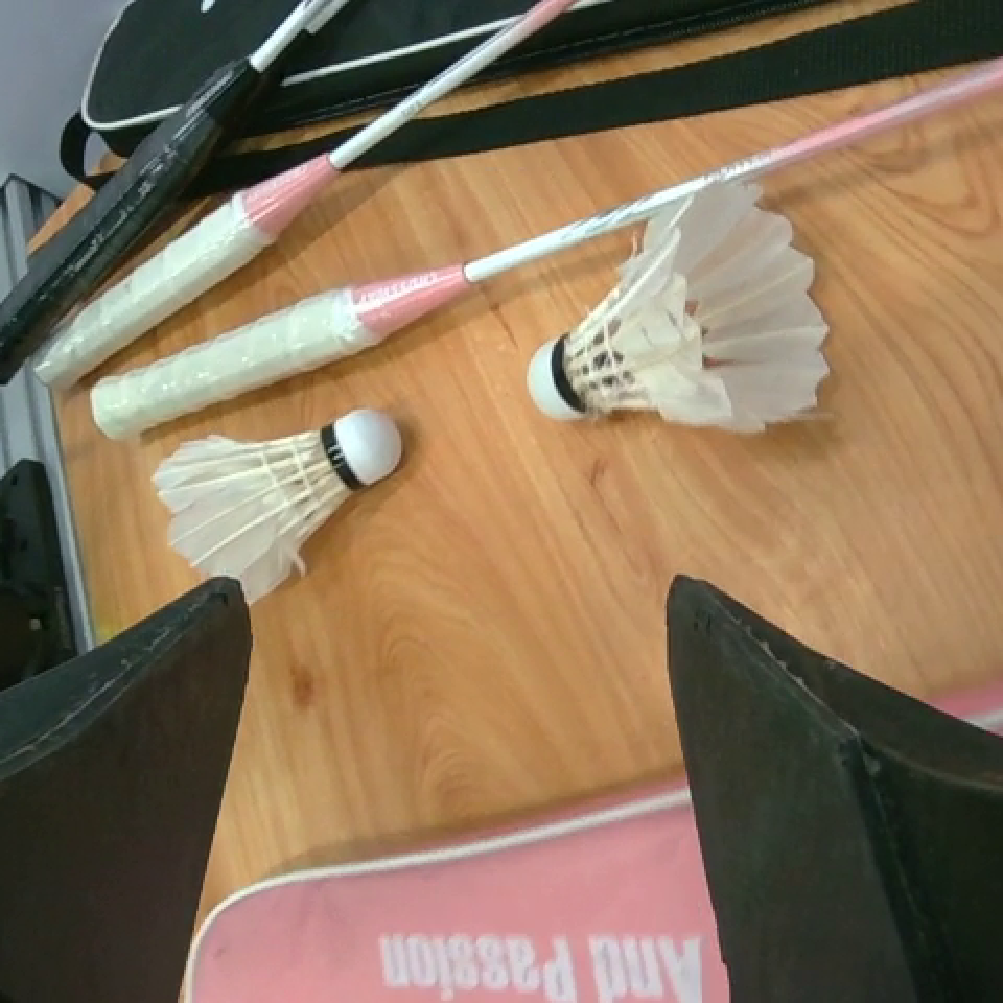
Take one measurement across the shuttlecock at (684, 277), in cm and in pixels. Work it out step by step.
Real size ≈ 5.5 cm
Edge pixels: (675, 420), (690, 199)
Size in the image = sqrt((690 - 675)^2 + (420 - 199)^2) = 222 px
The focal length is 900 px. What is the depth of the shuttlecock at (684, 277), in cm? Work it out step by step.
Distance from the camera = focal length * real size / size in the image = 900 * 5.5 / 222 = 22.3 cm
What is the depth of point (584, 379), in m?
0.261
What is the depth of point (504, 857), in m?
0.259
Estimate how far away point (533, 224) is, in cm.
32.1
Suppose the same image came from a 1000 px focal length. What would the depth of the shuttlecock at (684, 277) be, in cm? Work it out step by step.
Distance from the camera = focal length * real size / size in the image = 1000 * 5.5 / 222 = 24.8 cm
